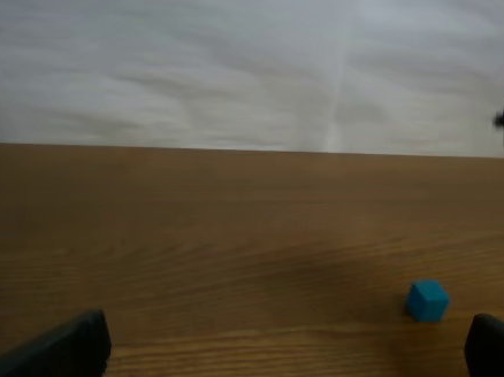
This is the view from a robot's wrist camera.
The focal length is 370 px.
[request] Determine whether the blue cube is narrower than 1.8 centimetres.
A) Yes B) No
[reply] B
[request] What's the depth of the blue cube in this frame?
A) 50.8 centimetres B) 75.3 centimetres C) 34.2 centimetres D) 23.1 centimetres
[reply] C
